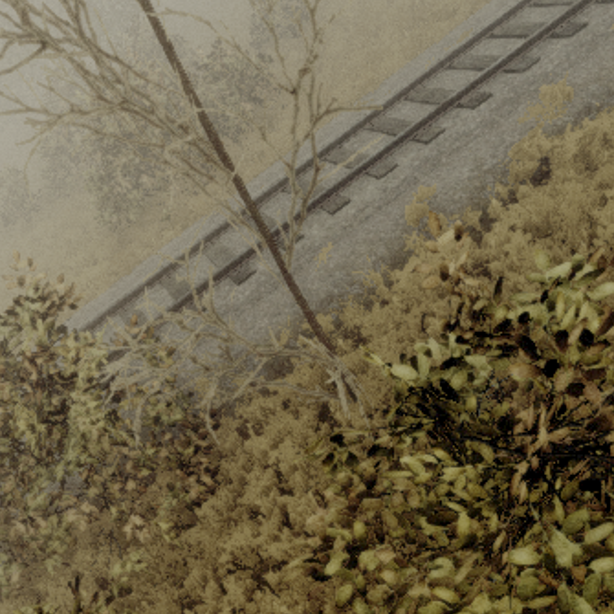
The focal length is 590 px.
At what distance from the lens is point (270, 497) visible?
23.2 feet

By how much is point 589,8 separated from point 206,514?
1138 centimetres

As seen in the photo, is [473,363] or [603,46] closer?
[473,363]

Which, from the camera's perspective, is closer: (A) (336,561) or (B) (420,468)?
(B) (420,468)

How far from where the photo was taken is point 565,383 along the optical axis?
291cm

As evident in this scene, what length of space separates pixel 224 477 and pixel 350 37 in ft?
48.4

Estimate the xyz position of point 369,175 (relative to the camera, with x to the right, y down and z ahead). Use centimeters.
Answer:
(103, -226, 1125)

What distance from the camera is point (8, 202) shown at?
2088 cm

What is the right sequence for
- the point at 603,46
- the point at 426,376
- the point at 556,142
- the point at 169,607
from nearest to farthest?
the point at 426,376, the point at 169,607, the point at 556,142, the point at 603,46

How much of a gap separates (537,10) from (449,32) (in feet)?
7.68

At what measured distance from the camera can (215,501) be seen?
7122 mm

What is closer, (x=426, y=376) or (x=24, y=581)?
(x=426, y=376)

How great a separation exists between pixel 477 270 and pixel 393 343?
5.76 feet

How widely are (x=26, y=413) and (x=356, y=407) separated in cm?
407

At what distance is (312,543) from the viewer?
383cm

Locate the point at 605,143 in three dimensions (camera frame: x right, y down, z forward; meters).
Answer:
(4.41, -2.33, 10.02)

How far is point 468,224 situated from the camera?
31.3 feet

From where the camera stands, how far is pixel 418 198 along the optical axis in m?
10.2

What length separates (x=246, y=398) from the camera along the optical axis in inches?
347

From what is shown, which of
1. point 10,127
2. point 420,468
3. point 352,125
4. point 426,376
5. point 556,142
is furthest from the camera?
point 10,127

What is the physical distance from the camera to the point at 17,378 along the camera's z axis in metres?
6.63

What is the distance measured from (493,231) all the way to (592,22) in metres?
5.02

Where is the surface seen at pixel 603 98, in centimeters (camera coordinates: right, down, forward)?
(453, -312, 1047)
